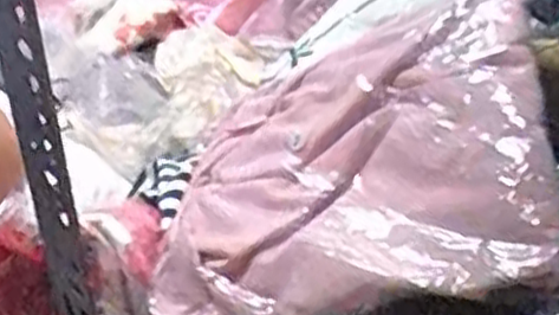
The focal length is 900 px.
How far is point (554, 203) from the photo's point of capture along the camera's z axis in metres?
0.421

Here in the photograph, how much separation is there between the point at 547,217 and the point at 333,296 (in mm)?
109

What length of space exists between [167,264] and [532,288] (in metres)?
0.218

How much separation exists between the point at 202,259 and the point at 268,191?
55 mm

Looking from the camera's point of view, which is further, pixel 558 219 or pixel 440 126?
pixel 440 126

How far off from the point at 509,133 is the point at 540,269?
73 mm

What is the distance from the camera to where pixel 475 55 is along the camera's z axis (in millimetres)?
496

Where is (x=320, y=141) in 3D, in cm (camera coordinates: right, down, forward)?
(2.4, -0.9, 52.2)

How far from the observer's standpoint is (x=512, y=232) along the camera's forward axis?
16.46 inches

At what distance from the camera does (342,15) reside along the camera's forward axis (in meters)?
0.630

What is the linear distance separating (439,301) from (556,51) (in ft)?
0.590

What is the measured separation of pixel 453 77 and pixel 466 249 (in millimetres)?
108

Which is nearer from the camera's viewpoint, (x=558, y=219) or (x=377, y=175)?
(x=558, y=219)

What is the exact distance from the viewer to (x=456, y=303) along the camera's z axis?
16.30 inches

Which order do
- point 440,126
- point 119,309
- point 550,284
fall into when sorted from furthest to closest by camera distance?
point 119,309
point 440,126
point 550,284

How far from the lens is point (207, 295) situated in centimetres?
49.3

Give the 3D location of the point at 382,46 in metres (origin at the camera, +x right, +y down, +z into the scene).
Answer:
(0.062, -0.066, 0.542)

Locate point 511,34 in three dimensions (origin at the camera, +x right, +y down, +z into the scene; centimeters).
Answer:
(12.6, -6.7, 49.6)

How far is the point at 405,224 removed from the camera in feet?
1.481

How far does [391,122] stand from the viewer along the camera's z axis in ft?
1.615

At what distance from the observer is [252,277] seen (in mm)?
483

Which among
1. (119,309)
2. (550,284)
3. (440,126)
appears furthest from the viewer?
(119,309)

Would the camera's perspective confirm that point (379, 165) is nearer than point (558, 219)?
No
